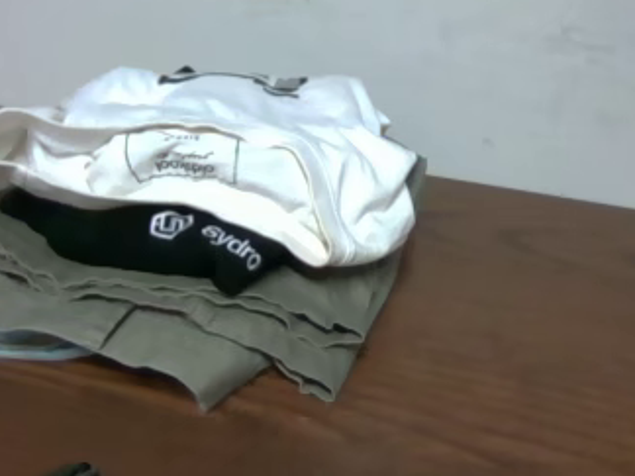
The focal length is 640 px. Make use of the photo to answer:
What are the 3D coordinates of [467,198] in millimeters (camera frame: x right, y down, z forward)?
(139, -36, 579)

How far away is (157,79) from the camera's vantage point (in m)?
0.470

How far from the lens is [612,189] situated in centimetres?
58.2

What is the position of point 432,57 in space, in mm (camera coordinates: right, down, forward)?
(104, -161, 569)

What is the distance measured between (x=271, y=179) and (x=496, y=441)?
0.621 ft

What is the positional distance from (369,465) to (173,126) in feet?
0.699

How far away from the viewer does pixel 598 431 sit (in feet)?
1.076

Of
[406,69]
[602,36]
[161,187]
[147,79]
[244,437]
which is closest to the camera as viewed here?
[244,437]

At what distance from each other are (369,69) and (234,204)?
281 millimetres

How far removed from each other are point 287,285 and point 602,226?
1.087ft

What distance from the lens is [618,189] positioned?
581mm

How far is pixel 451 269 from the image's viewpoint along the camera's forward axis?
1.541 feet

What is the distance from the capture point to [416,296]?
43.6 cm

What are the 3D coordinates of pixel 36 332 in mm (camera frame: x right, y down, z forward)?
(-136, 47, 332)

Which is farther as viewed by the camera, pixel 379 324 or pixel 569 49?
pixel 569 49

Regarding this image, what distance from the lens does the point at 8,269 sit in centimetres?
35.6

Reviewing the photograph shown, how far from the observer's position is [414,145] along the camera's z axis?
0.611m

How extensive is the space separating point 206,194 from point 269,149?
0.044 m

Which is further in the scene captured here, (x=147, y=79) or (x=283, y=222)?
(x=147, y=79)

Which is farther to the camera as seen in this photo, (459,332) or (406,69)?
(406,69)

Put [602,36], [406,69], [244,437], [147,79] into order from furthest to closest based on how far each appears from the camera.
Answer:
[406,69]
[602,36]
[147,79]
[244,437]

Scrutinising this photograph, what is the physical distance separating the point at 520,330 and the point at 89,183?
27.4cm

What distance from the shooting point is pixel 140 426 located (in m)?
0.324
